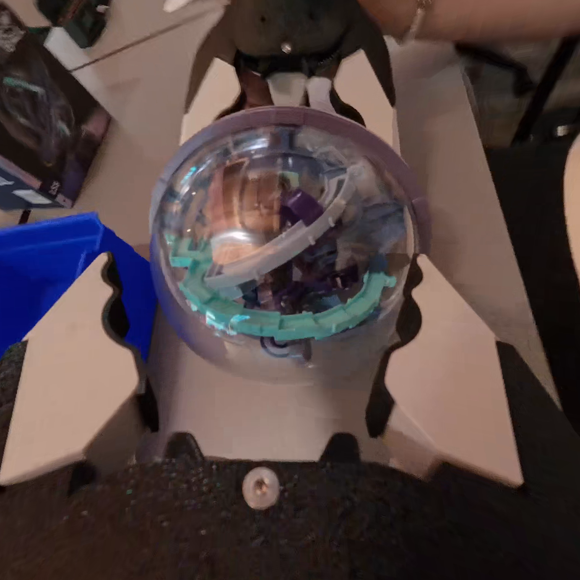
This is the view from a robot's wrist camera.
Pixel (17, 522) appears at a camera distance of 4.7 cm.
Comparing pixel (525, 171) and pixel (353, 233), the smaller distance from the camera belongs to pixel (353, 233).
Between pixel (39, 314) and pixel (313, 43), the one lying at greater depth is pixel (39, 314).
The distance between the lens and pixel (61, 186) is 38.5 cm.
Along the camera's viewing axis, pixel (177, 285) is 14.2 cm out.
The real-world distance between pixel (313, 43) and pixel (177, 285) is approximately 16.9 cm.
